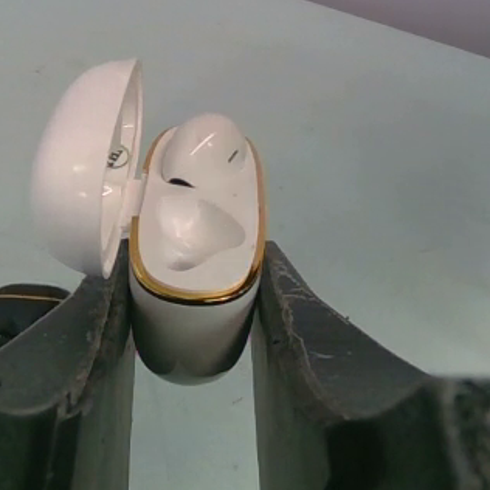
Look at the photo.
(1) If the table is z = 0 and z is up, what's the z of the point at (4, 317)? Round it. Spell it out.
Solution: two centimetres
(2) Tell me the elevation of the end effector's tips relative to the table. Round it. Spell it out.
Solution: twenty centimetres
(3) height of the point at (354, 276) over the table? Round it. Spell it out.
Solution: zero centimetres
